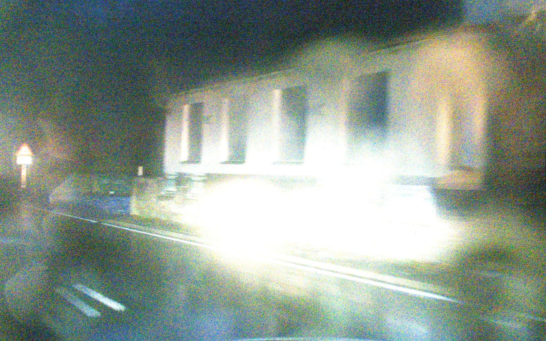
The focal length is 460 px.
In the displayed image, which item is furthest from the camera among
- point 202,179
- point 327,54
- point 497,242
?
point 202,179

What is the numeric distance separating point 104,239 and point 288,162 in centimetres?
2410

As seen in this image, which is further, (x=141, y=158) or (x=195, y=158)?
(x=141, y=158)

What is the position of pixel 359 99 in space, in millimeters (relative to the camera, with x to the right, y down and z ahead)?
(1812, -1440, 10155)

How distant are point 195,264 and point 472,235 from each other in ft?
31.8

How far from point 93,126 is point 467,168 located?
102 feet

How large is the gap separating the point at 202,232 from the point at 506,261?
6879mm

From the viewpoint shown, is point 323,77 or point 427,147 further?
point 323,77

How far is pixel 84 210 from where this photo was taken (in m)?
18.4

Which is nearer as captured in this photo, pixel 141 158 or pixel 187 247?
pixel 187 247

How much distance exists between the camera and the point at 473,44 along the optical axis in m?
9.08

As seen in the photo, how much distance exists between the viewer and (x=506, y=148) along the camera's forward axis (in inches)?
357

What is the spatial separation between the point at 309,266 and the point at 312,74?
496 cm

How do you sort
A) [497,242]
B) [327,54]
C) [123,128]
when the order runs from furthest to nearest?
1. [123,128]
2. [327,54]
3. [497,242]

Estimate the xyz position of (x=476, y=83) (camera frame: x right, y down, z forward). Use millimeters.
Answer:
(4040, -1625, 9338)

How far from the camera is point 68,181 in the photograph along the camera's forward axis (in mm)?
29874

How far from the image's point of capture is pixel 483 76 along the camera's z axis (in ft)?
30.5

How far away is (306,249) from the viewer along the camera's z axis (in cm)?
856

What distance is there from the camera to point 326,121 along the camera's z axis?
1054 cm

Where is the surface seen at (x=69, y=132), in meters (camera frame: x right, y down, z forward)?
(-15.16, -2.47, 33.50)

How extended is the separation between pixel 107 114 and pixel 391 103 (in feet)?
90.6

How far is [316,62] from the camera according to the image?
10614mm

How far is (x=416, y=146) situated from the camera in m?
8.75
